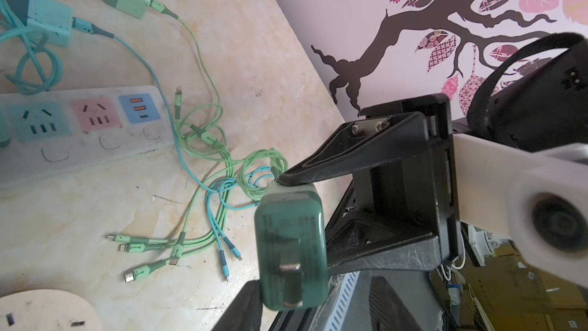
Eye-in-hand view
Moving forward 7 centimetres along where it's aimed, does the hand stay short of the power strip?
Yes
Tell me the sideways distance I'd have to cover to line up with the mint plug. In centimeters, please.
0.9 left
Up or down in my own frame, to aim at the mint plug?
up
